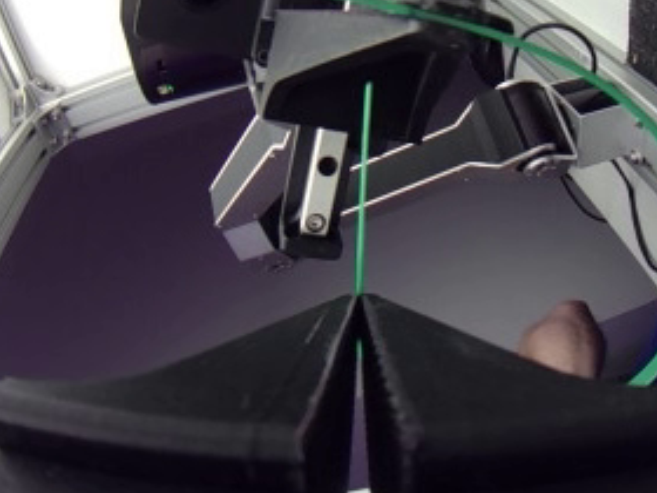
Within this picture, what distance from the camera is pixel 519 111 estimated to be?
41.5cm

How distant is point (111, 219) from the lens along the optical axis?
6.078ft

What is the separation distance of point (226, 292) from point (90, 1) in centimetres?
104.2

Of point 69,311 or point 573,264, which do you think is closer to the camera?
point 573,264

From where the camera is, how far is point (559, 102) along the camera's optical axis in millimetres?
433

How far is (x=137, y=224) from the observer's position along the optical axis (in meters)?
1.820

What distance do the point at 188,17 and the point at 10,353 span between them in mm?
1762

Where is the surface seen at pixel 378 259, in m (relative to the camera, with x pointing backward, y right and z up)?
(-1.591, 0.150, -0.040)

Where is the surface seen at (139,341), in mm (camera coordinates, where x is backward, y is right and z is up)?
(-1526, -567, -298)

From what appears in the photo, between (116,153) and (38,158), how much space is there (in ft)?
4.703

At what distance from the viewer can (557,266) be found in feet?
4.772

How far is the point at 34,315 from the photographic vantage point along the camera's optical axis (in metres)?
1.616

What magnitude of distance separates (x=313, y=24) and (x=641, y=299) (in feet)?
5.012

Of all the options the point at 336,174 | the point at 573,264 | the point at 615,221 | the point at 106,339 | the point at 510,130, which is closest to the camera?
the point at 336,174

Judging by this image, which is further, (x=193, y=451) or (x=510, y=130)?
(x=510, y=130)

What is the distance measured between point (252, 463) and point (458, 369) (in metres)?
0.030

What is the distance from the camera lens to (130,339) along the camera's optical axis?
5.022ft

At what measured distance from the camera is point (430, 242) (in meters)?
1.585

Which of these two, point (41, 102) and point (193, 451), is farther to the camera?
point (41, 102)

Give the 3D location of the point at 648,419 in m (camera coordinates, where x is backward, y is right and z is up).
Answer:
(-0.038, 0.027, -0.016)

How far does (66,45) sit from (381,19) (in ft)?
2.684

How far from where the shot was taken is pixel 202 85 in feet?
0.765

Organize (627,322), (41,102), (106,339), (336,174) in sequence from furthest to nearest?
(106,339) > (627,322) > (41,102) > (336,174)
